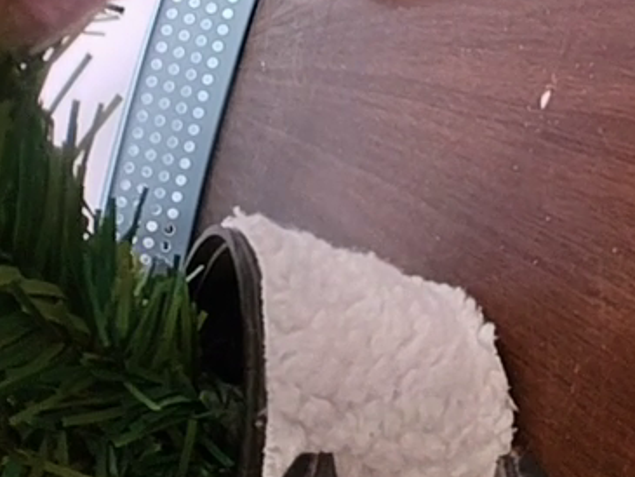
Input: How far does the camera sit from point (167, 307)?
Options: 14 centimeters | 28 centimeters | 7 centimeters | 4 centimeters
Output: 14 centimeters
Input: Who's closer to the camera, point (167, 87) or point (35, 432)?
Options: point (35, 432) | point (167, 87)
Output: point (35, 432)
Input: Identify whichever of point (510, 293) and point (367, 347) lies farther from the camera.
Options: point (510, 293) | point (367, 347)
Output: point (510, 293)
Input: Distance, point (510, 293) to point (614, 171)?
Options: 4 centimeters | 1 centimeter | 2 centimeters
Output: 4 centimeters
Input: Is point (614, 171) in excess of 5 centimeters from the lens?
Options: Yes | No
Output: Yes
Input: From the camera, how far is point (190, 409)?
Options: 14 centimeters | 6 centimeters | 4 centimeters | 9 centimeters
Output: 14 centimeters
